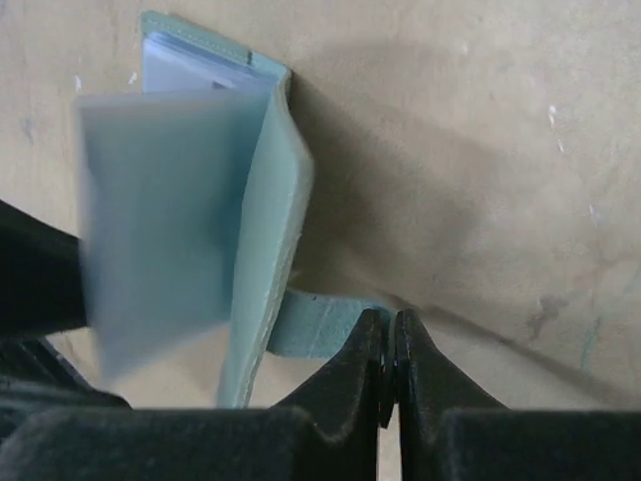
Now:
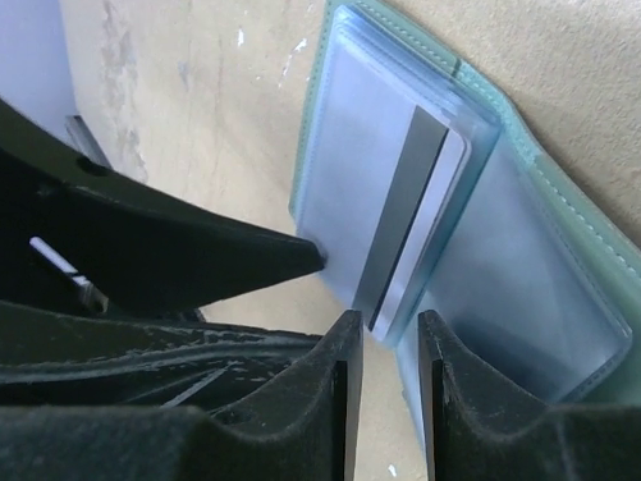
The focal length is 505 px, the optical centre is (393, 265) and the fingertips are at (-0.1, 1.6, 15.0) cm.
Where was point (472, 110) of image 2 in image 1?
[257, 79]
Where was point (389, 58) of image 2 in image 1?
[193, 57]
